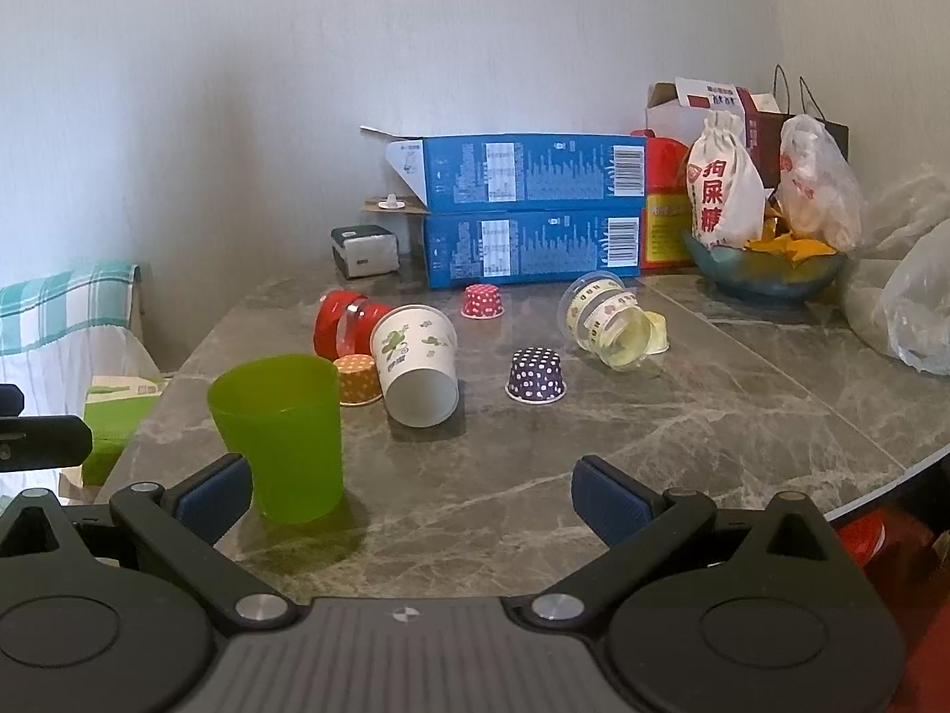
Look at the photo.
the white paper cup at x=413, y=344 is the destination; in depth from the camera, the green plastic cup at x=296, y=412 goes farther
Seen from the camera, the offset of the green plastic cup at x=296, y=412 from the bowl at x=743, y=274 is 45 cm to the left, 11 cm down and 26 cm back.
Horizontal move in the image needed to bring the white paper cup at x=413, y=344 to the bowl at x=743, y=274: right.
